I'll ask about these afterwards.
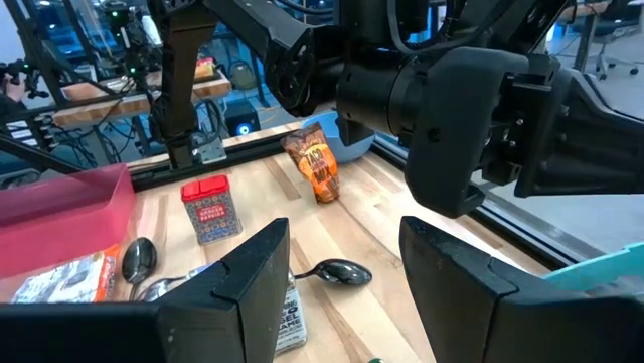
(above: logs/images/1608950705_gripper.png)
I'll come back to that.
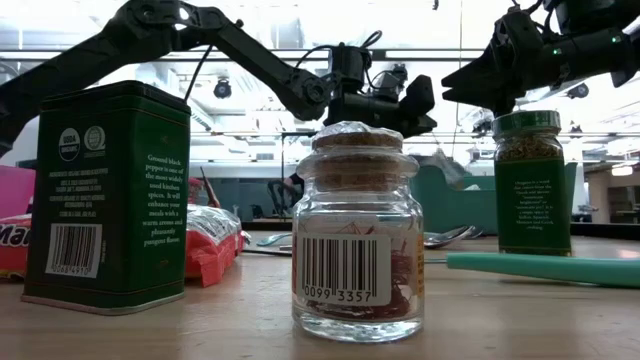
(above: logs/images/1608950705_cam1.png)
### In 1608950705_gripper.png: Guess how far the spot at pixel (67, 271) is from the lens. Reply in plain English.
The camera is separated from the spot at pixel (67, 271) by 403 mm.

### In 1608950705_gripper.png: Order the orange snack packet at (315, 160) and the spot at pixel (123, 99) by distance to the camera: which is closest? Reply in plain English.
Comparing the orange snack packet at (315, 160) and the spot at pixel (123, 99), the smaller distance from the camera belongs to the orange snack packet at (315, 160).

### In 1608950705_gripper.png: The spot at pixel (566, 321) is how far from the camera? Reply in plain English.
From where the picture was taken, the spot at pixel (566, 321) is about 47 mm away.

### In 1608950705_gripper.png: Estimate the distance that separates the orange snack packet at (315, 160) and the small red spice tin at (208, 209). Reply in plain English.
Taking depth into account, the orange snack packet at (315, 160) and the small red spice tin at (208, 209) are 174 mm apart.

